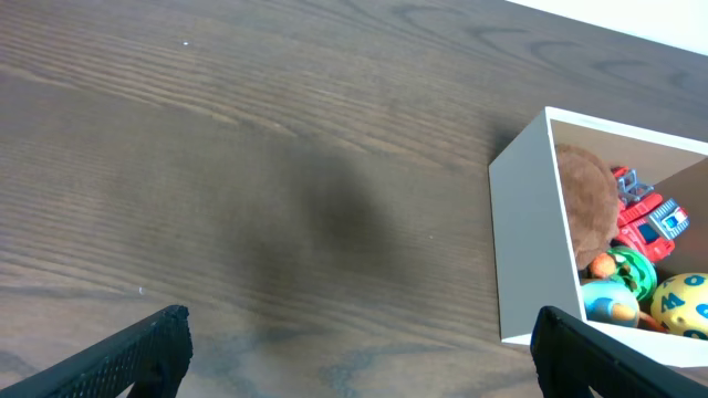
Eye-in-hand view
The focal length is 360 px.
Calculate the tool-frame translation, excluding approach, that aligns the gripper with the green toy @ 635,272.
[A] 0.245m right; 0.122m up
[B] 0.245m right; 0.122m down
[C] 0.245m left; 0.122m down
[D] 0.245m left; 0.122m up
[B]
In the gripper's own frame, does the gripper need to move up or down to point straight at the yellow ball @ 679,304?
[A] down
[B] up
[A]
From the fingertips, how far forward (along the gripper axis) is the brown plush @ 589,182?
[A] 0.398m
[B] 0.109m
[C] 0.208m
[C]
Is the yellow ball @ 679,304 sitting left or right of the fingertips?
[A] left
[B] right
[B]
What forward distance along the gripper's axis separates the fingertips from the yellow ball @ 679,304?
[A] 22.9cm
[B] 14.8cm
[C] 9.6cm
[B]
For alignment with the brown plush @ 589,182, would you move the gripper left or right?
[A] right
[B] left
[A]
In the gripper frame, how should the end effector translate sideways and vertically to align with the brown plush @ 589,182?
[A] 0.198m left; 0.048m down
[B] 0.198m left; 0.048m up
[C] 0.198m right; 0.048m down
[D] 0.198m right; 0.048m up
[C]
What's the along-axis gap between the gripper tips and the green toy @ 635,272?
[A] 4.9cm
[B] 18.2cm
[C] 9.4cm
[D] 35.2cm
[B]
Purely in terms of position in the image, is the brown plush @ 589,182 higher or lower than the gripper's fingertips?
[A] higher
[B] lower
[A]
